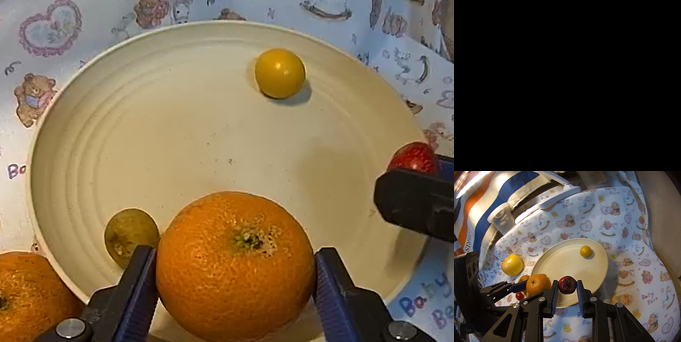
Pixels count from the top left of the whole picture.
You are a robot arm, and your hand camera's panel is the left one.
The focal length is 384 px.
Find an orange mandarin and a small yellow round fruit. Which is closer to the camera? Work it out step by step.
Orange mandarin: at (234, 266), depth ~ 10.0 cm
Small yellow round fruit: at (280, 73), depth ~ 21.2 cm
Depths: 10.0 < 21.2
Closer to the camera: orange mandarin
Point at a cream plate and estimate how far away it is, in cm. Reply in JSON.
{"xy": [171, 139], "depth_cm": 20.0}
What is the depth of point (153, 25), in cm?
22.4
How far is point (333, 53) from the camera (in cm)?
22.6
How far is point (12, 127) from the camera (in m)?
0.199
